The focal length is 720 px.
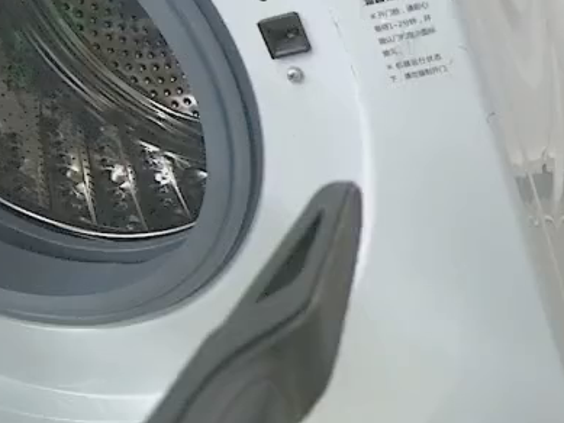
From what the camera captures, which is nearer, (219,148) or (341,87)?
(341,87)

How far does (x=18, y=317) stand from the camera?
581 mm

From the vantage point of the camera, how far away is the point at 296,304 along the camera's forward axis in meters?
0.087

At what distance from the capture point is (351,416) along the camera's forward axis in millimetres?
506

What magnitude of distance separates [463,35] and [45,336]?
1.302 feet

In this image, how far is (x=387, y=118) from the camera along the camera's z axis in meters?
0.362

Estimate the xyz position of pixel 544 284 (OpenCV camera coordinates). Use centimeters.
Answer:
(15.0, 4.4, 39.6)

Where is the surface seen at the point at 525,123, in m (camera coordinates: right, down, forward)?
(0.152, -0.056, 0.433)

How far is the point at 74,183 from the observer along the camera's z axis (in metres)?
0.635

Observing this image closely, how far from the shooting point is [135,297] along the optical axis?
20.92 inches

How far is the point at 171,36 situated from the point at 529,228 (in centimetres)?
21.6

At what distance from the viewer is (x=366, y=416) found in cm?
50.2

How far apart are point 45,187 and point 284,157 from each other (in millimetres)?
289

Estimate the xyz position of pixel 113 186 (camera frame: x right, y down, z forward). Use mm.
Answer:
(-128, -22, 622)

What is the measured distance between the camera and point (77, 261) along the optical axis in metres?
0.603

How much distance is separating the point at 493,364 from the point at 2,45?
0.428 meters

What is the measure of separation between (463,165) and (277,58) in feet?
0.371

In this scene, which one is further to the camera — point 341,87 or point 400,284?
point 400,284

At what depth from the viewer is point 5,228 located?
62.2 centimetres

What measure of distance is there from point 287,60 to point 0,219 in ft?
1.085
